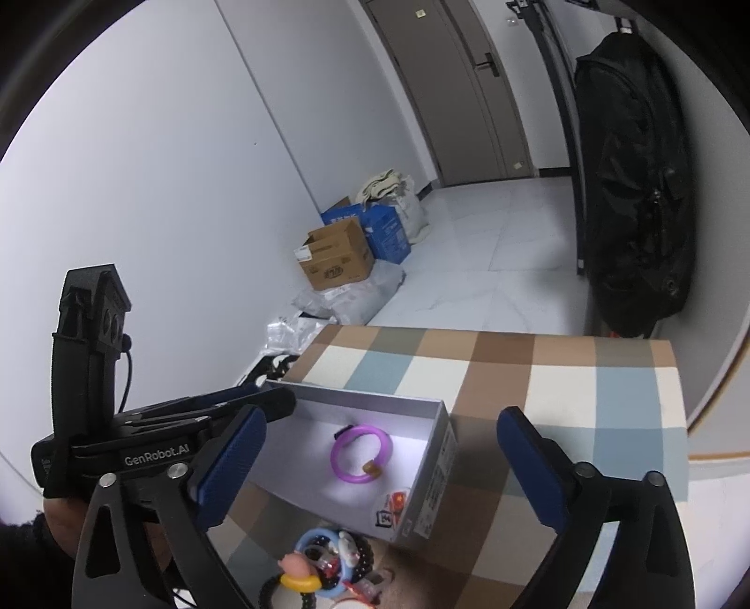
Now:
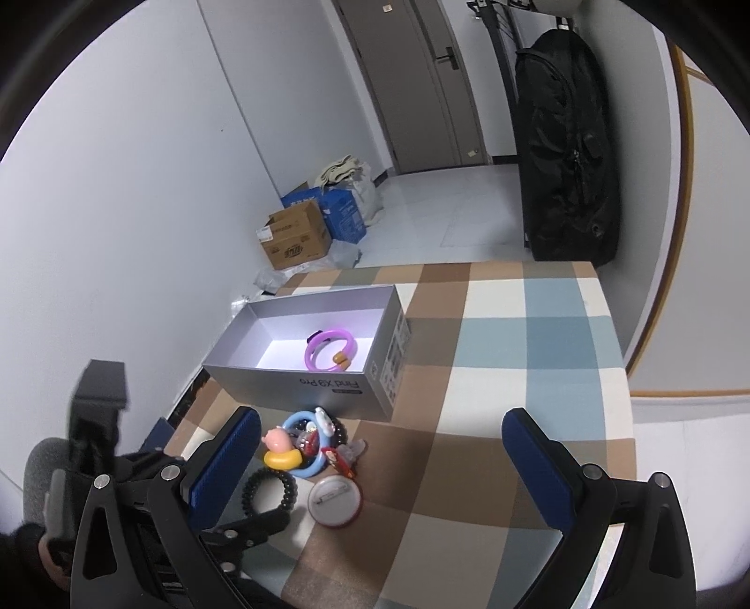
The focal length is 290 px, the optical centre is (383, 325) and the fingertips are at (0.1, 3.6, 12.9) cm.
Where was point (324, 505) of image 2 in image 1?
out of view
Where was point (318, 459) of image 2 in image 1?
[339, 587]
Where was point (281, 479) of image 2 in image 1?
[299, 592]
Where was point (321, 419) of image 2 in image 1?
[344, 547]
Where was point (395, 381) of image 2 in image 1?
[433, 512]
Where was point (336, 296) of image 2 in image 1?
[373, 398]
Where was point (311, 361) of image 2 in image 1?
[338, 463]
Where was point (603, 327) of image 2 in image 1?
[678, 444]
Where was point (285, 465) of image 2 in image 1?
[303, 587]
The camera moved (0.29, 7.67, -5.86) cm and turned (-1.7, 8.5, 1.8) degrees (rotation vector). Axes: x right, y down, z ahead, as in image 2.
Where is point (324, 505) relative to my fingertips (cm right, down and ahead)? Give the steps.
Match in image 1: out of view, so can't triangulate
Depth by eye ≈ 17.4 cm
Right of the camera ≈ -4.2 cm
Down from the camera ≈ 12.7 cm
From the fingertips = (right, down, depth) - fingertips = (-4.2, 12.7, 17.4) - (0.1, 3.6, 12.9) = (-4.3, 9.1, 4.5) cm
Between the fingers? no
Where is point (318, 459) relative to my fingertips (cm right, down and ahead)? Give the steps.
Match in image 1: (339, 587)
Lens distortion: too large to triangulate
Depth by eye ≈ 19.2 cm
Right of the camera ≈ -4.7 cm
Down from the camera ≈ 9.8 cm
From the fingertips = (right, down, depth) - fingertips = (-4.7, 9.8, 19.2) - (0.1, 3.6, 12.9) = (-4.8, 6.2, 6.3) cm
Between the fingers? no
